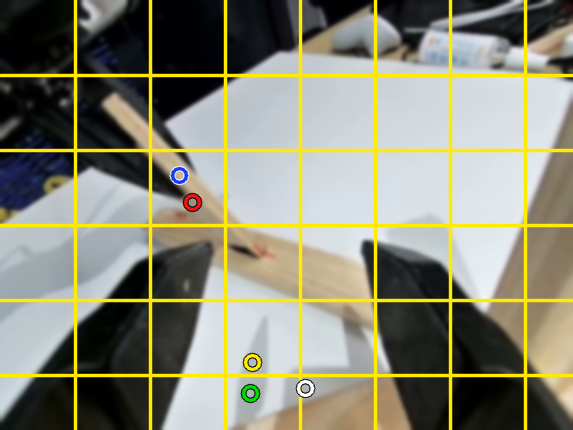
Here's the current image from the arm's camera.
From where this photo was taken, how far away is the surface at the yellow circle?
173 millimeters
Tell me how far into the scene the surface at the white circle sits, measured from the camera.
156 millimeters
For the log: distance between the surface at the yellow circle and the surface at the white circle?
37 millimeters
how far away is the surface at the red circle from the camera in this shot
164 millimeters
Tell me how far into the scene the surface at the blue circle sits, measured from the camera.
150 millimeters
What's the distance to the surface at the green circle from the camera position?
162 millimeters
